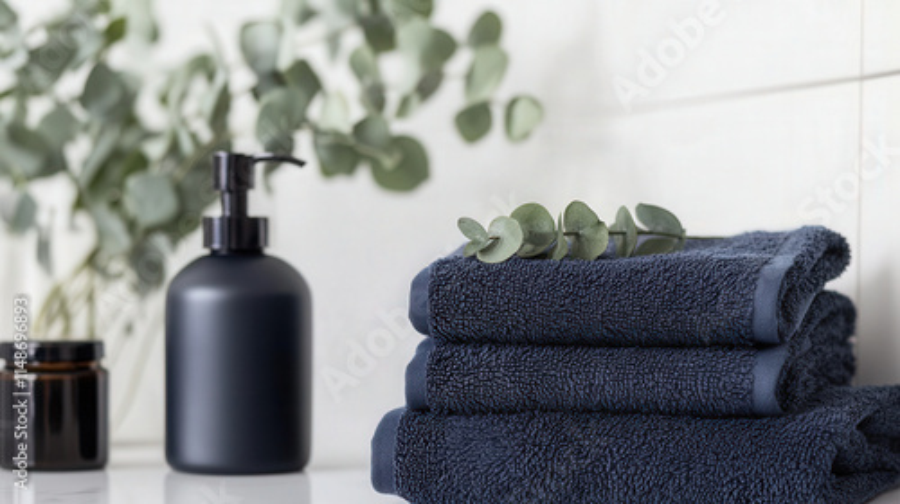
### How long is the black soap dispenser from one end to the other?
It comes to about 19.5 centimetres.

### What size is the pump nozzle along its longest edge?
It comes to about 6.0 centimetres.

### How far are the top folded towel seen at 634,296 and the folded navy towel seen at 638,375 from each other?
Roughly 3.9 centimetres in a straight line.

### length the top folded towel seen at 634,296 please
About 21.4 centimetres, I think.

### What's the real length of the eucalyptus sprig seen at 573,234, longest dimension?
Probably 11.9 centimetres.

### is the black soap dispenser over 5 centimetres wide
Write 1 for yes and 0 for no.
1

### distance the black soap dispenser seen at 238,346 and the eucalyptus sprig seen at 573,234
Approximately 24.2 centimetres.

### What's the distance from my viewpoint to the folded navy towel seen at 638,375?
That's 77.2 centimetres.

